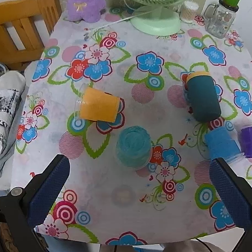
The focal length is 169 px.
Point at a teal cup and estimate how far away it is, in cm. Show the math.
Position in the image: (134, 147)
Opposite edges: (116, 145), (150, 148)
Apparent size = sqrt((150 - 116)^2 + (148 - 145)^2) = 34 px
True size: about 5.5 cm
Distance = focal length * true size / apparent size = 169 * 5.5 / 34 = 27.3 cm
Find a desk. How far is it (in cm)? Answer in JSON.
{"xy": [109, 48], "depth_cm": 45.6}
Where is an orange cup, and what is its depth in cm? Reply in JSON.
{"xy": [100, 104], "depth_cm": 31.2}
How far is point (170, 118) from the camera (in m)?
0.37
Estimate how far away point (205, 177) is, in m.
0.32
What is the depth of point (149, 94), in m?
0.40
